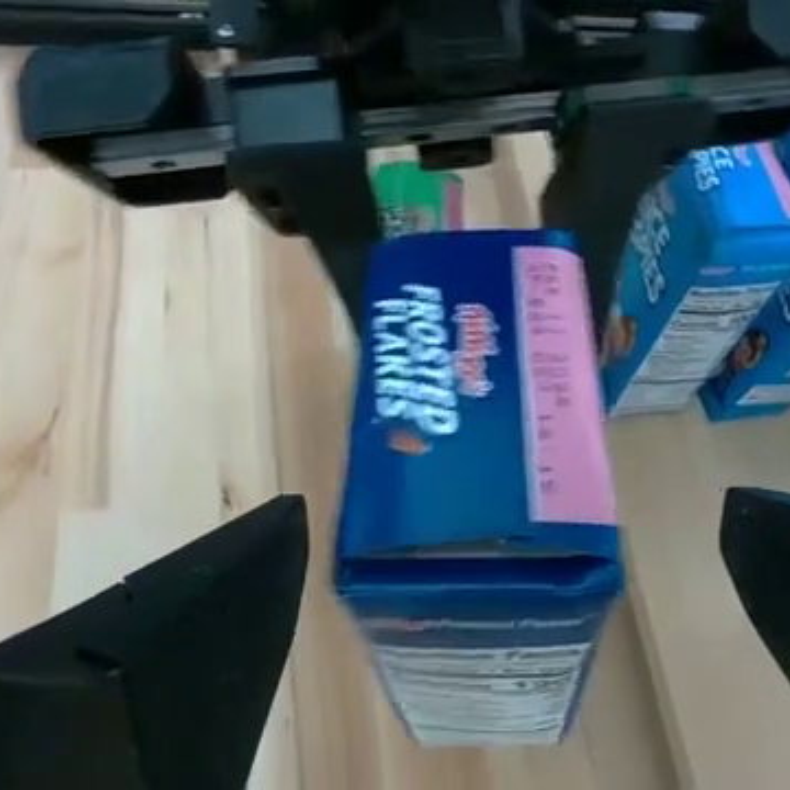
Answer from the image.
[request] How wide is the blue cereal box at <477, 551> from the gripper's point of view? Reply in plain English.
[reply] About 3.8 cm.
